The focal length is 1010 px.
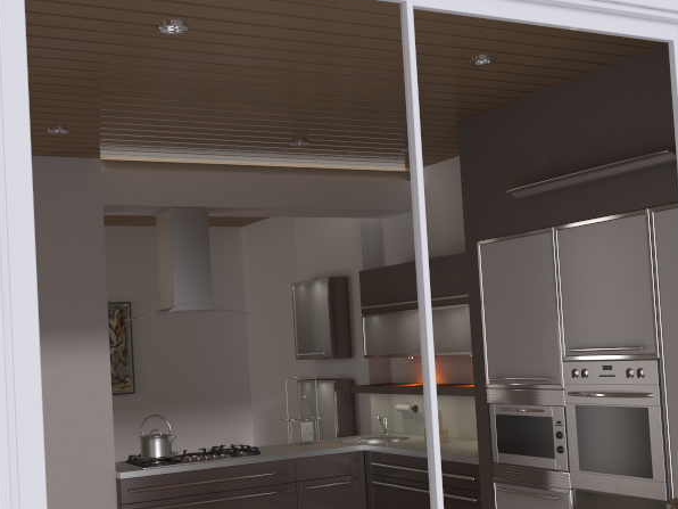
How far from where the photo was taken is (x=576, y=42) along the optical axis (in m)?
4.07

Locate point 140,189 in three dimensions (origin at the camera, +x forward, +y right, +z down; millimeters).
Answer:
(5941, -1163, -378)

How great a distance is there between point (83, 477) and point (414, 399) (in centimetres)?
235

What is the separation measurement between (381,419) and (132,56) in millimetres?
3629

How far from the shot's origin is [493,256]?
517cm

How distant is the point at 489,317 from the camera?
17.0 ft

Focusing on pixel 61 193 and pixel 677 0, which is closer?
pixel 677 0

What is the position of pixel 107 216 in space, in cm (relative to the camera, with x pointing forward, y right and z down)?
(827, -189, -30)

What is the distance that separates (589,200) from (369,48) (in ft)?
4.20

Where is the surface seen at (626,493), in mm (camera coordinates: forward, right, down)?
(4335, 1248, 1037)

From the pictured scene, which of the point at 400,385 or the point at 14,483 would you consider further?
the point at 400,385

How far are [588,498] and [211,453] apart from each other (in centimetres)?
253

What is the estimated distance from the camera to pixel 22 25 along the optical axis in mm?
2280

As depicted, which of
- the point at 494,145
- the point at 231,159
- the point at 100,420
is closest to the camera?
the point at 494,145

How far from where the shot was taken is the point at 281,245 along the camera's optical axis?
28.6 ft

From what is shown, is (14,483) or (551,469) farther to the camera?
(551,469)

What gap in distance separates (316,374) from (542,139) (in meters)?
3.53

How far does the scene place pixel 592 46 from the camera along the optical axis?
4.14 meters

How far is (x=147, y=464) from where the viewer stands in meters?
5.87

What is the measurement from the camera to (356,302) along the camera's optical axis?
7280 mm

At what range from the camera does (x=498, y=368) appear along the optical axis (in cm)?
513

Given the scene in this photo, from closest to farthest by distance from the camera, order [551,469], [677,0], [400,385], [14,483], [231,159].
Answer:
[14,483] → [677,0] → [551,469] → [231,159] → [400,385]

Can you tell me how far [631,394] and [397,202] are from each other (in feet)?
9.31
